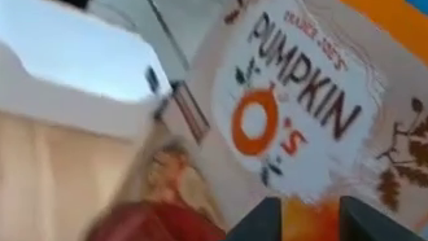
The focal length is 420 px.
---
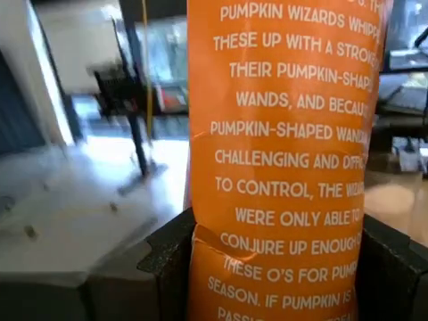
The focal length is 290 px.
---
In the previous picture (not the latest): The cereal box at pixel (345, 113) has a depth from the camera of 0.191 m.
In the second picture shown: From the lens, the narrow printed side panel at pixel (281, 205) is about 0.065 m away.
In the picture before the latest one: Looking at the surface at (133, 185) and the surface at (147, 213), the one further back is the surface at (133, 185).
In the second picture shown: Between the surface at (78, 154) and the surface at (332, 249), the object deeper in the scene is the surface at (78, 154).
